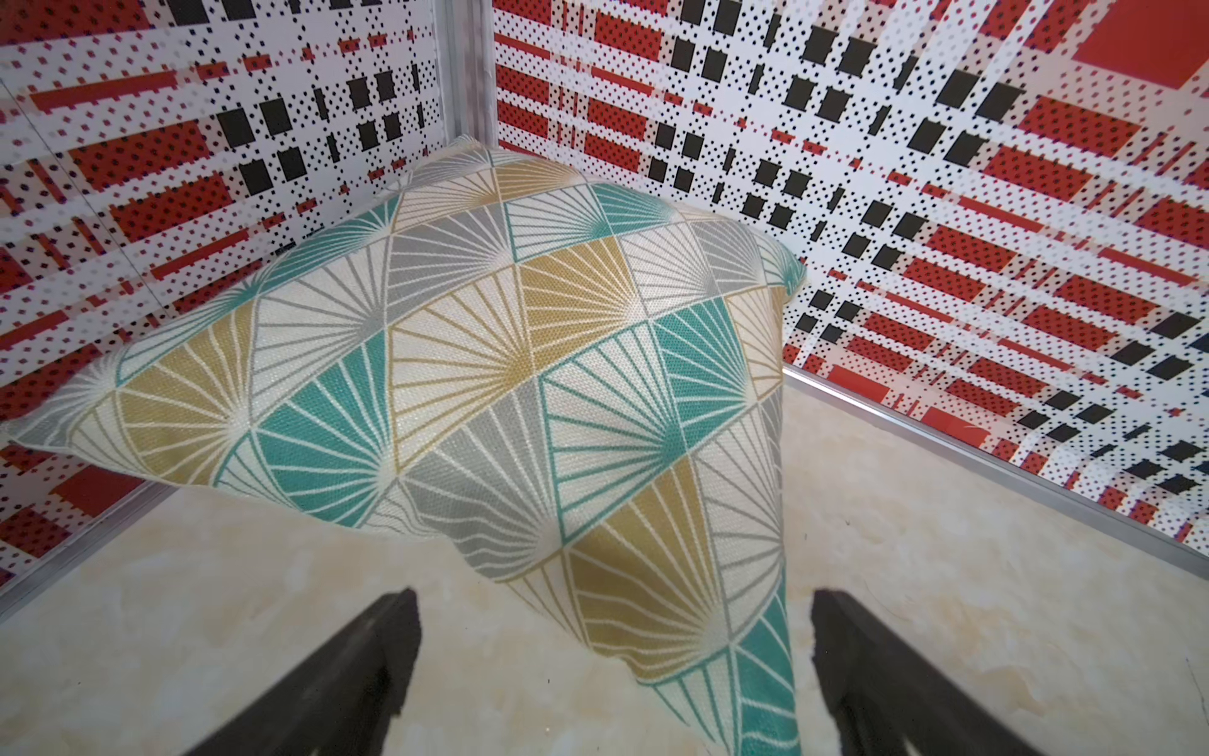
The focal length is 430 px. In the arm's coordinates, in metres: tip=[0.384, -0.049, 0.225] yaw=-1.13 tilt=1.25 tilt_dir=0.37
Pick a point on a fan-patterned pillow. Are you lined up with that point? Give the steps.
Fan-patterned pillow: at (523, 366)
Spot straight below the gripper: (539, 737)
Offset right in the picture ~ -0.034 m
Offset up in the picture ~ 0.117 m
Picture right, in the arm's axes = (cos(yaw), sin(yaw)) = (cos(-1.13), sin(-1.13)) = (0.427, -0.904)
Picture up, in the arm's axes = (-sin(yaw), cos(yaw)) = (0.904, 0.427)
Move = offset right * picture right + offset up * picture up = -0.034 * (0.427, -0.904) + 0.117 * (0.904, 0.427) = (0.091, 0.081) m
New position = tip + move = (0.384, -0.049) + (0.091, 0.081) = (0.475, 0.032) m
Length of the move = sqrt(0.091**2 + 0.081**2) = 0.122 m
Lined up (within 0.02 m)? 0.122 >= 0.02, so no
